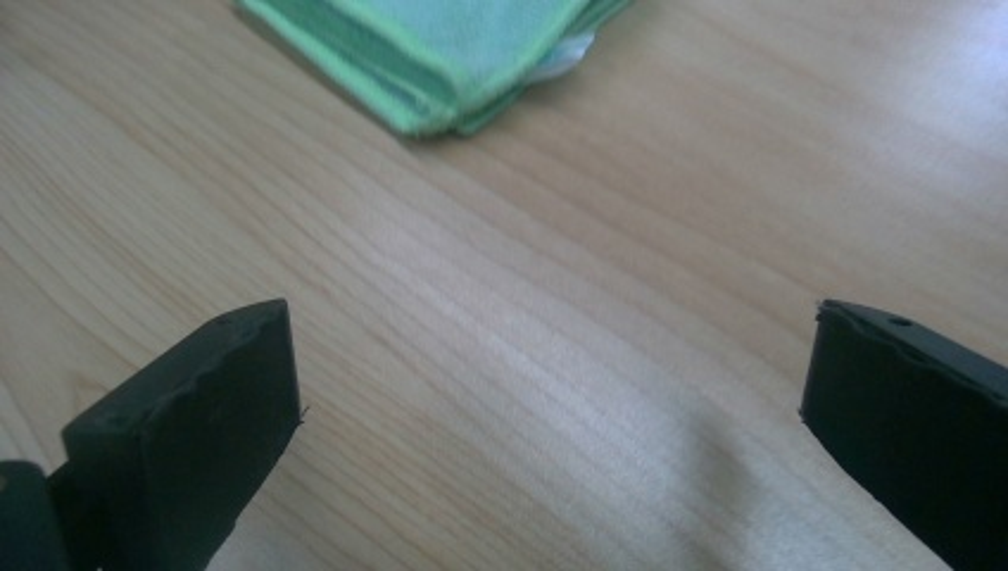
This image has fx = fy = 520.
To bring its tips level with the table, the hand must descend 0.02 metres.
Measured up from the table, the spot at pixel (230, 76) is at 0.00 metres.
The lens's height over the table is 0.12 metres.
